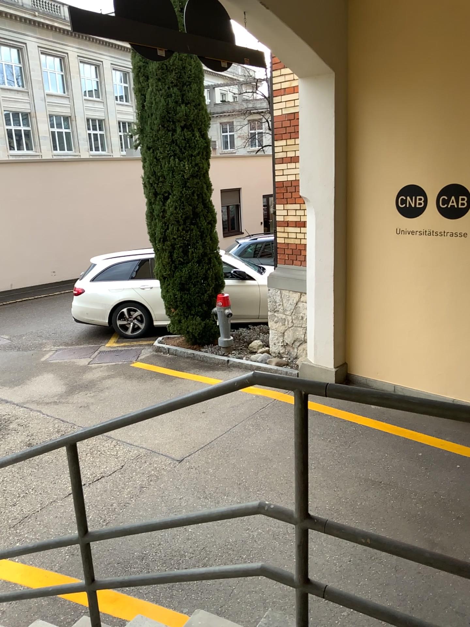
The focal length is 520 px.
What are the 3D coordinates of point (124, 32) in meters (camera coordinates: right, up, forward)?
(-0.73, 1.85, 3.50)

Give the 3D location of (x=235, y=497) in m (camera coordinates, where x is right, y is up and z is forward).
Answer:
(0.01, -1.46, 3.99)

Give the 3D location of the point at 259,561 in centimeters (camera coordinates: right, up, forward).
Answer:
(16, -157, 321)

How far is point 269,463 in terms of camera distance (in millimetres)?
4453

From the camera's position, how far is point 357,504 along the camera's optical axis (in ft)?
12.6

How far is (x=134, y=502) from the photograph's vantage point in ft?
13.1

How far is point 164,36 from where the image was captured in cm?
378

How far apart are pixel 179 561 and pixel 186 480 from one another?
3.19ft

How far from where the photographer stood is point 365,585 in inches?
124

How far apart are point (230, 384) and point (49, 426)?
3.57 metres

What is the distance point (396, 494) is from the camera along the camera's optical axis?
3.95 meters

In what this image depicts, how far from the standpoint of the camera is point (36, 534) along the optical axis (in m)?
3.71

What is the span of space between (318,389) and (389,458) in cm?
332

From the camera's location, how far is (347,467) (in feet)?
14.2

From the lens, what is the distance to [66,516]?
3953mm

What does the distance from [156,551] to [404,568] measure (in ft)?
5.19

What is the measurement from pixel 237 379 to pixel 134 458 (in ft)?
11.0
